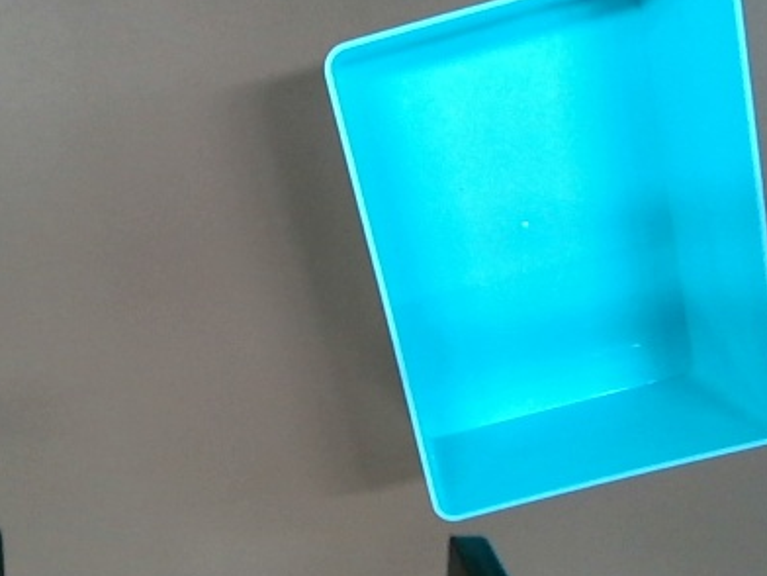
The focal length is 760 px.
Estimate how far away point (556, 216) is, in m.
0.560
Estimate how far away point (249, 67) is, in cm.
53.6
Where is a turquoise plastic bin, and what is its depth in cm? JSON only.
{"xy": [548, 144], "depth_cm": 54.8}
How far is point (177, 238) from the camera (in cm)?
56.5
